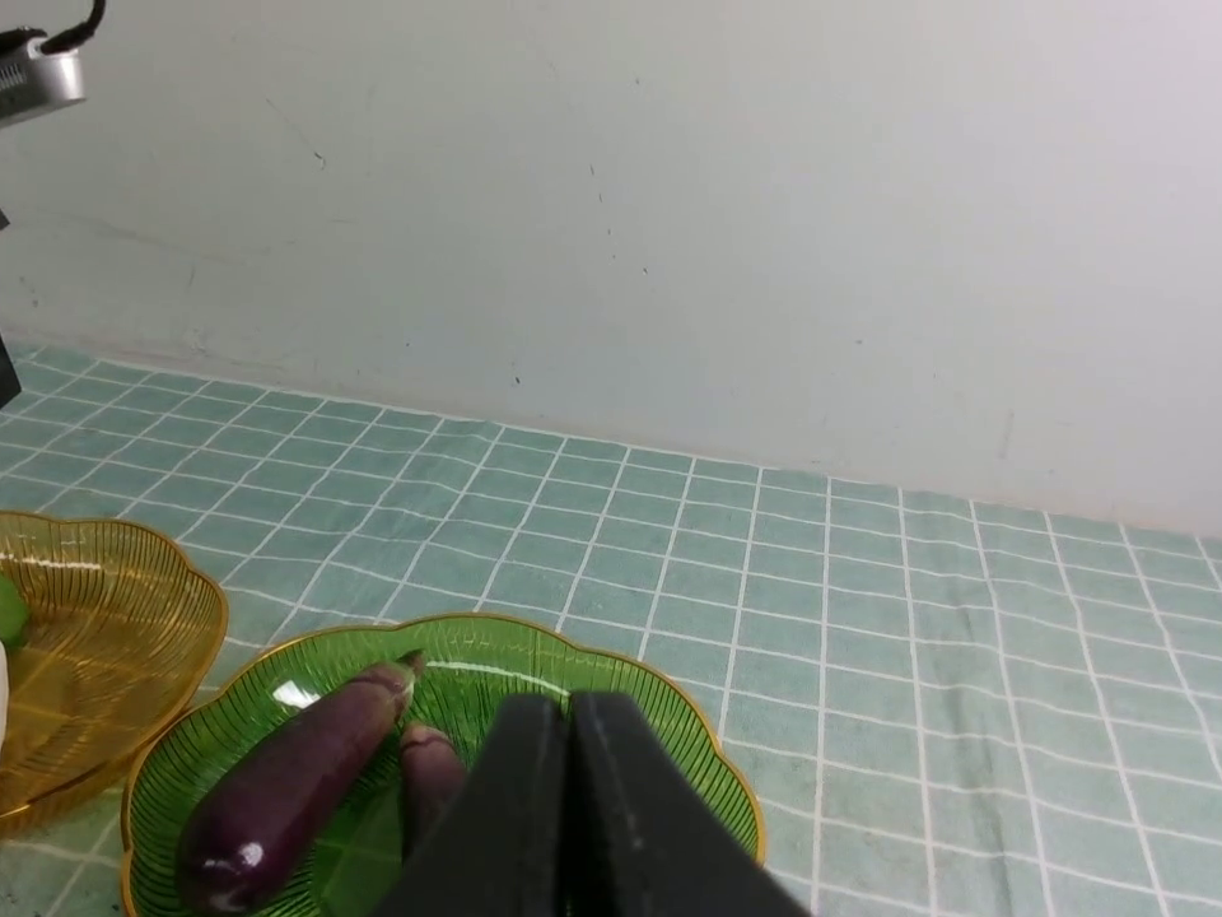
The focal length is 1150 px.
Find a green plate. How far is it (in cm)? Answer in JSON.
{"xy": [497, 657], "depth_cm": 55.4}
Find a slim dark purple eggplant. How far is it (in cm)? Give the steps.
Pixel: (259, 819)
Opposite edges: (254, 746), (338, 804)
Size in the image = √((338 - 254)² + (804 - 746)²) = 102 px
Real size ≈ 4.1 cm
Depth = focal length × real size / size in the image = 1150 × 4.1 / 102 = 46.2 cm
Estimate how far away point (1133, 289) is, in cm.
71.0
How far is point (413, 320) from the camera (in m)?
0.852
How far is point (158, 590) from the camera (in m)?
0.602
